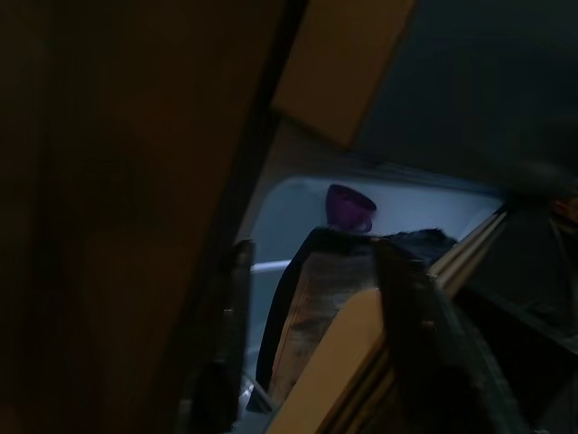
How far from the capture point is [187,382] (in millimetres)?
70

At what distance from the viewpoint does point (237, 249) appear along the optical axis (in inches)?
4.07

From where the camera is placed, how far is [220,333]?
2.94 inches

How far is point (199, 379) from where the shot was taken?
0.068 m

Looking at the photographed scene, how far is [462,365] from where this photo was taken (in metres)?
0.067
